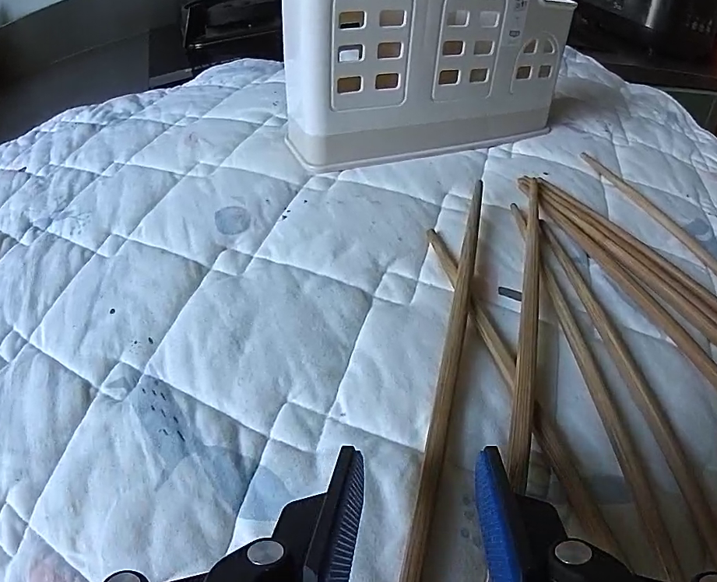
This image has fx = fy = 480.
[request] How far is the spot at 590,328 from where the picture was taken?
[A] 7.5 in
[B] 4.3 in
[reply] [A]
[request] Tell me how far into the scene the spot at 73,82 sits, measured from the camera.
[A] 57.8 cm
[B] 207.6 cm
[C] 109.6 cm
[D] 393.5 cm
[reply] [A]
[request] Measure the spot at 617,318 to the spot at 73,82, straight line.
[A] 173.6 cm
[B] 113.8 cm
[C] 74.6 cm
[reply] [C]
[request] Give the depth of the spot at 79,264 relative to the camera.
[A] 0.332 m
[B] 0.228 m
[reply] [B]
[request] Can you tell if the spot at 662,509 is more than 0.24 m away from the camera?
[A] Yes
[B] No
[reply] [B]
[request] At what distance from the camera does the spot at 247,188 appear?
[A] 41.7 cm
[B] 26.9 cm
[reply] [B]
